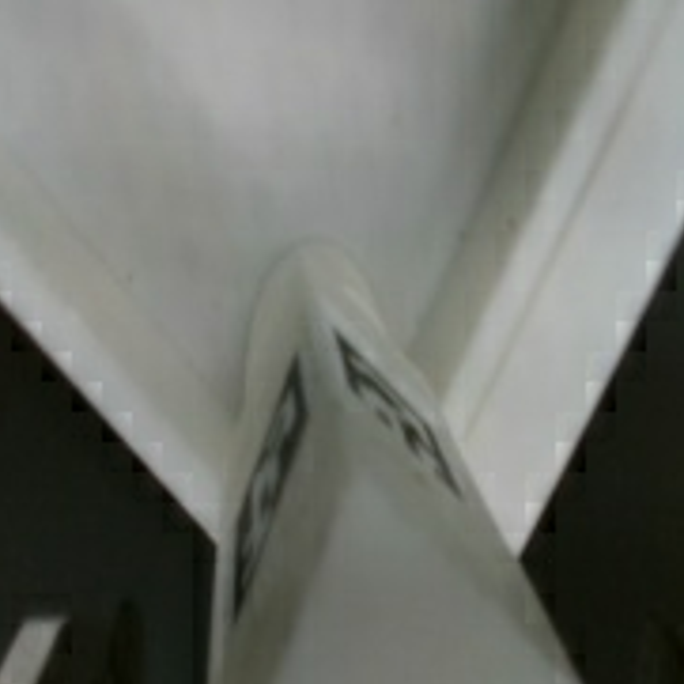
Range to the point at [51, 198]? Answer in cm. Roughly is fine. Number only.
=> 13
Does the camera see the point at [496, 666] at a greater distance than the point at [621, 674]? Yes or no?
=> No.
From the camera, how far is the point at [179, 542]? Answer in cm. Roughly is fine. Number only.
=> 15
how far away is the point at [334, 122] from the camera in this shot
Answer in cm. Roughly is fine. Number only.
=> 14
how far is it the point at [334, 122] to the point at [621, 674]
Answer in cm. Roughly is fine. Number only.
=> 12
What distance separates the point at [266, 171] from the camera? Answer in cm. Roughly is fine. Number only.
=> 14
